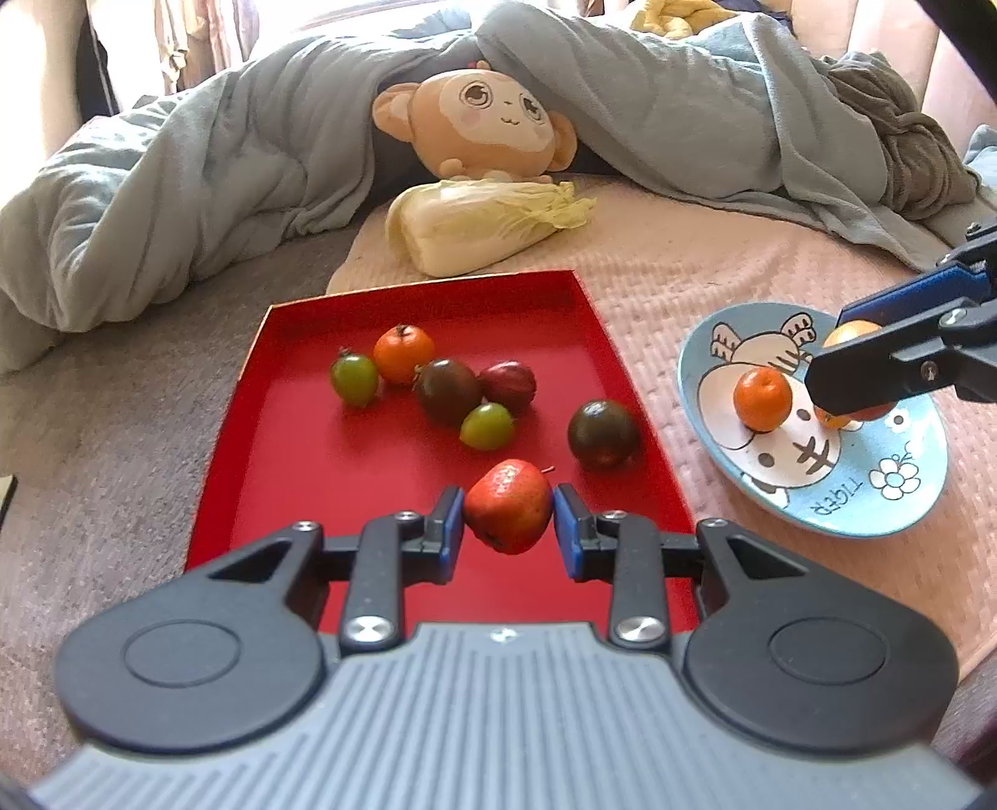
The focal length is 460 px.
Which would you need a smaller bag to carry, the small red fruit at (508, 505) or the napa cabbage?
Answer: the small red fruit
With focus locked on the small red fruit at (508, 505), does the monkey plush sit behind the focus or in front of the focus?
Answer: behind the focus
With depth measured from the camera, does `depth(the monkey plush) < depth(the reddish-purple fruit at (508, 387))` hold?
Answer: no
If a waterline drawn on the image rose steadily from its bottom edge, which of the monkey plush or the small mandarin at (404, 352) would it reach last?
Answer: the monkey plush
